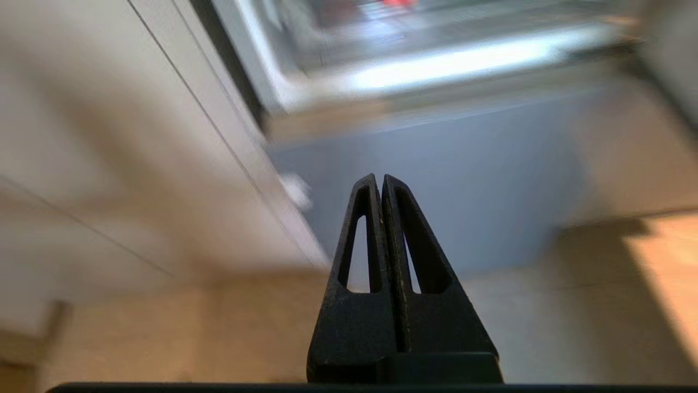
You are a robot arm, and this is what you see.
Operator: Could you figure out which of the spot at pixel (444,92) and the spot at pixel (271,217) is farther away?
Robot: spot at pixel (271,217)
Operator: what is distance between the spot at pixel (270,241) and the spot at pixel (444,92)
Measure in centimeters.
Robot: 67.0
Operator: Distance of the spot at pixel (277,232) from the lens, in centimeters?
Robot: 98.5
Operator: Does the spot at pixel (130,141) or the spot at pixel (533,343) sit farther from the camera?
Robot: spot at pixel (533,343)
Operator: Work out how far the spot at pixel (58,343) is from the camera's viewpoint. Measure in centimeters.
Robot: 128.6
